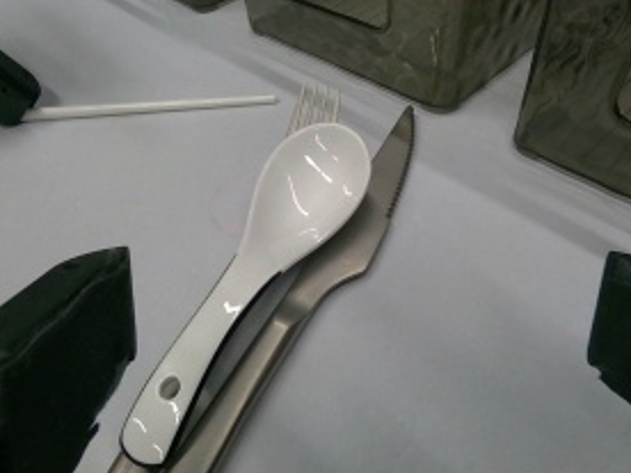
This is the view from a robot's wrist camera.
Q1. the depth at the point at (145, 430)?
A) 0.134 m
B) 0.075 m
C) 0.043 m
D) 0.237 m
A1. A) 0.134 m

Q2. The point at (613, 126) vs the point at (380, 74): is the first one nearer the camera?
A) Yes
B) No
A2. A) Yes

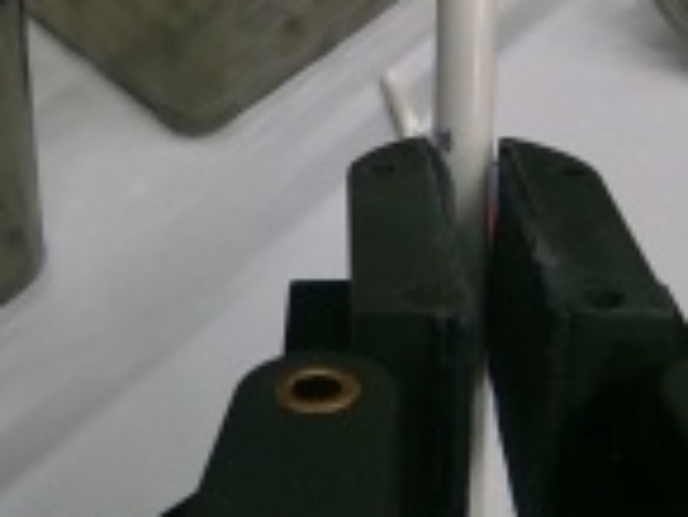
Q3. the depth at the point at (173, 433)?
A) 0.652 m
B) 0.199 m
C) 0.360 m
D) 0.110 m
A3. B) 0.199 m

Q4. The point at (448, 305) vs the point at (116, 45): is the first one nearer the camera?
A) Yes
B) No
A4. A) Yes

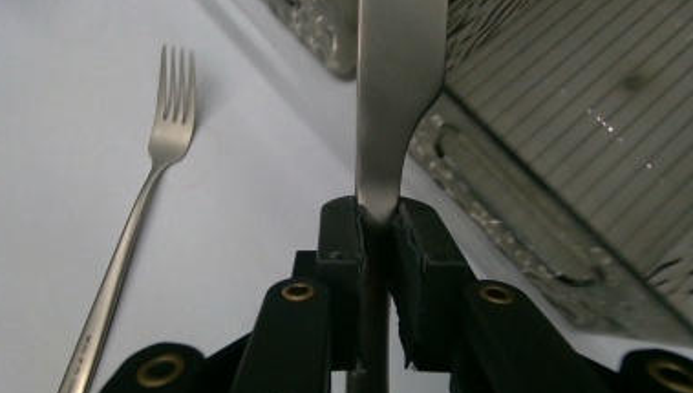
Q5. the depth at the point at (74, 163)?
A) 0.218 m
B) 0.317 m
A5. A) 0.218 m

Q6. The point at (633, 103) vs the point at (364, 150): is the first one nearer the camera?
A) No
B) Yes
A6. A) No

